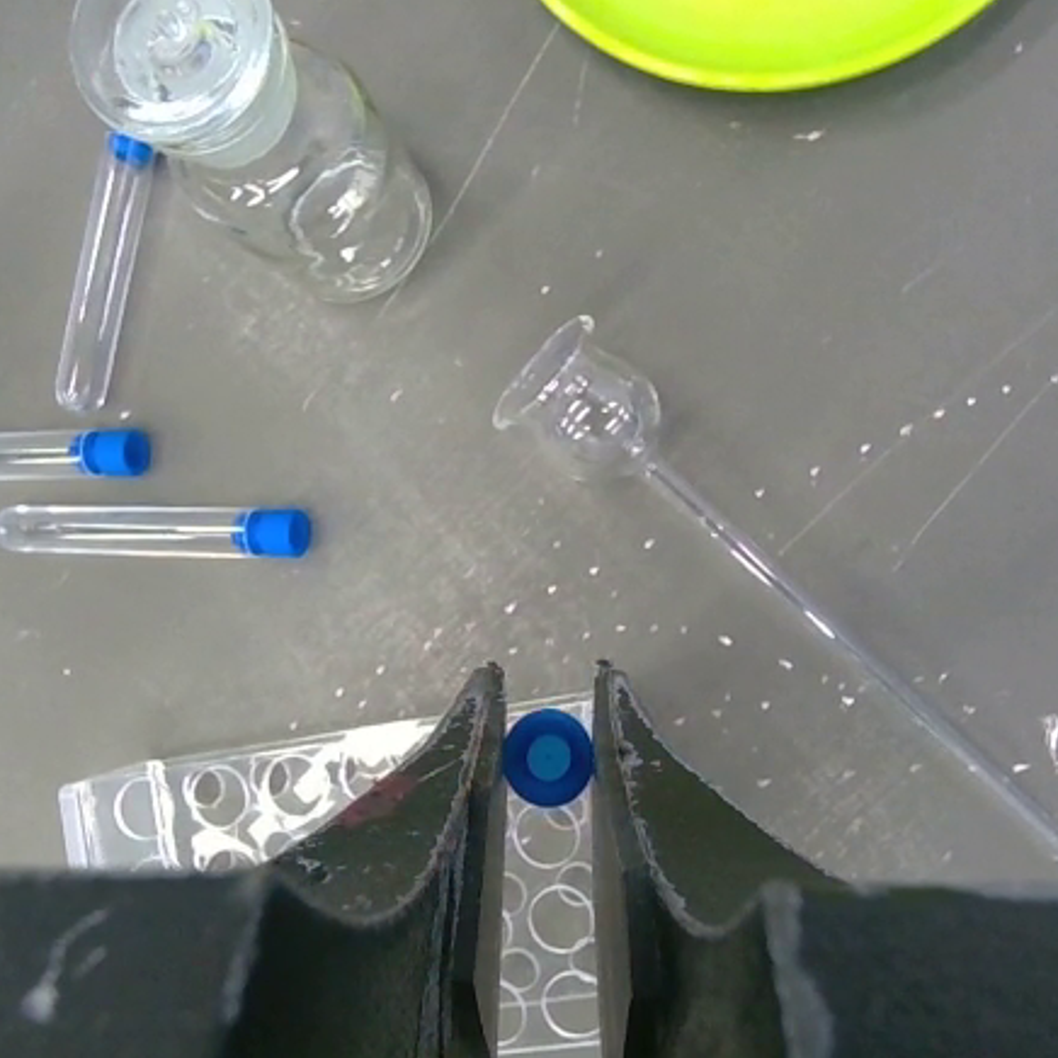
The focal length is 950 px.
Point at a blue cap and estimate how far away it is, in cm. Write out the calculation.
Position in the image: (270, 532)
Edge pixels: (234, 532), (311, 532)
Apparent size = 311 - 234 = 77 px
True size ~ 1.9 cm
Depth = focal length * true size / apparent size = 950 * 1.9 / 77 = 23.4 cm
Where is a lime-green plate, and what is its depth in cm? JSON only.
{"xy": [755, 35], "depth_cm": 23.4}
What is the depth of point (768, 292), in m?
0.24
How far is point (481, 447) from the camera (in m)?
0.25
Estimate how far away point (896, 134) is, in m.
0.24
